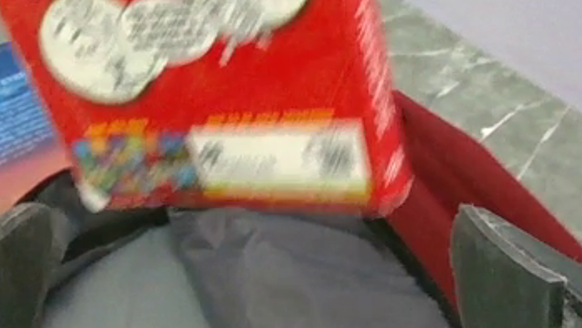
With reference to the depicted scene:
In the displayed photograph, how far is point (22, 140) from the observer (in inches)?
22.34

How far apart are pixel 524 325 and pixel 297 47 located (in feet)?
0.48

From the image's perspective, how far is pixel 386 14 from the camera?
2.493ft

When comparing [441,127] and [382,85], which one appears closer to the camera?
[382,85]

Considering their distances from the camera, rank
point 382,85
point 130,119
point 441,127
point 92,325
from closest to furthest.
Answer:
point 382,85
point 130,119
point 92,325
point 441,127

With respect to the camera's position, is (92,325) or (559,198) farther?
(559,198)

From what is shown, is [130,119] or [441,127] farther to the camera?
[441,127]

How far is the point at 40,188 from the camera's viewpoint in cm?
45.6

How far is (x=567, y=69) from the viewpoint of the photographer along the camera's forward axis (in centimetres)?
68.2

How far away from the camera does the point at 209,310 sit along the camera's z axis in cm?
48.8

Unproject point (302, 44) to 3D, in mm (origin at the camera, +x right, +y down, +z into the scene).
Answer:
(4, -39, 234)

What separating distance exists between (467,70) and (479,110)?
0.05m

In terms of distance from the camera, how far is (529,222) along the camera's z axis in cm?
51.0

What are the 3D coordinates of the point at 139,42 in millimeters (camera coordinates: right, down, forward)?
(-53, -43, 250)

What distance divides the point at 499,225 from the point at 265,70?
0.428 ft

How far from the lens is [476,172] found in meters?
0.54

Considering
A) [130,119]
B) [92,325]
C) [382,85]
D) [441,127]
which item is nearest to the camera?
[382,85]

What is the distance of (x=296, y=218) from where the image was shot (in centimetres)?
51.4

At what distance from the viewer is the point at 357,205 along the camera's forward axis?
266 millimetres

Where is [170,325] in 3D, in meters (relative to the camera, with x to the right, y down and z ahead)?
(-0.081, 0.108, 0.490)

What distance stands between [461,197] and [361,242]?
3.33 inches

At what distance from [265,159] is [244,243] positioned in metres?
0.23

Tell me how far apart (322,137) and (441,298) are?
0.29 metres
